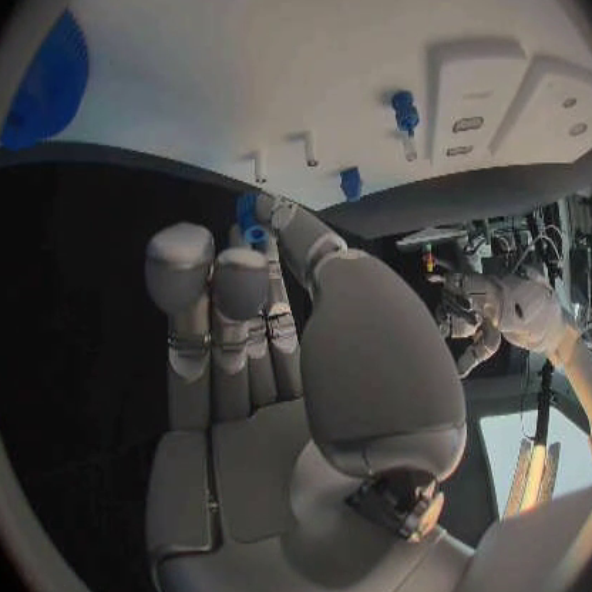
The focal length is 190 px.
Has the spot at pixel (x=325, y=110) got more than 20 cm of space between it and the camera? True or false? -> False.
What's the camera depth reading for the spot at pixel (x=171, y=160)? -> Around 10.9 cm.
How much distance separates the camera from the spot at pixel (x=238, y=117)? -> Around 9.1 cm.
